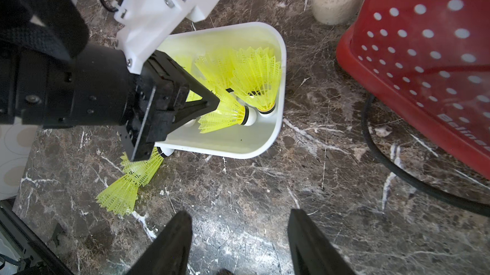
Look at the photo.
**Question:** In the approach direction, what's the distance between the fingertips and the white storage box at (274, 138) (centimeters)? Roughly is fine. Just the number.
**Answer:** 11

**Question:** Before grasping the red dotted toaster at (435, 63), should you move the gripper right? Reply YES or NO.
**Answer:** YES.

**Question:** Looking at the gripper, is the white storage box at (274, 138) off to its left or its right?
**Answer:** right

**Question:** How far should the end effector advance along its axis to be level with the red dotted toaster at (435, 63) (centimeters)? Roughly is fine. Just the number.
**Answer:** 7

